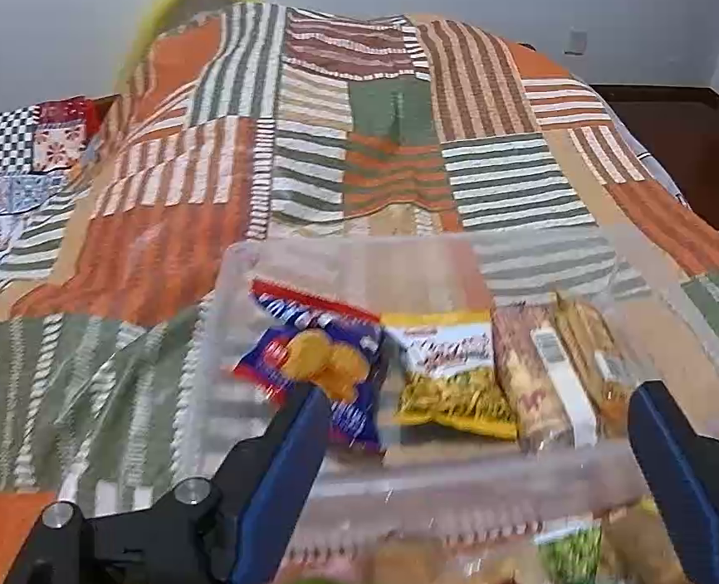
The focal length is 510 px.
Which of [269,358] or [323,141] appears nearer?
[269,358]

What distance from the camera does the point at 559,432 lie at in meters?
0.240

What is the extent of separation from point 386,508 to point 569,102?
0.569 metres

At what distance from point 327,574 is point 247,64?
0.523m

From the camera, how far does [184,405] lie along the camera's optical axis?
0.287 meters

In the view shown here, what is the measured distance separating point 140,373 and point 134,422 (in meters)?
0.031

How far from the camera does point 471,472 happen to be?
7.05 inches

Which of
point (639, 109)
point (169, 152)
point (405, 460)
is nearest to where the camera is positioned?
point (405, 460)

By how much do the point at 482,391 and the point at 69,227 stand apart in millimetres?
423

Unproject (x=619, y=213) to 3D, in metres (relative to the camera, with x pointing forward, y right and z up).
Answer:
(0.441, 0.248, 0.075)

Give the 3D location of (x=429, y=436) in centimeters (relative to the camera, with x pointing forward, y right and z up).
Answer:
(27.1, 3.6, -8.0)

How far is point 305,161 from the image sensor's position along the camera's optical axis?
19.77 inches

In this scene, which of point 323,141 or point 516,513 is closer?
point 516,513

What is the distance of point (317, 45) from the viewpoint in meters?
0.606

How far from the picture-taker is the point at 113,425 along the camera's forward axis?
10.60 inches

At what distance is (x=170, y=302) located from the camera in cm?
33.5

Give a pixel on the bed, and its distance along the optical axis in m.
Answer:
(356, 153), 0.531 m

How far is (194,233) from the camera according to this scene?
0.431m
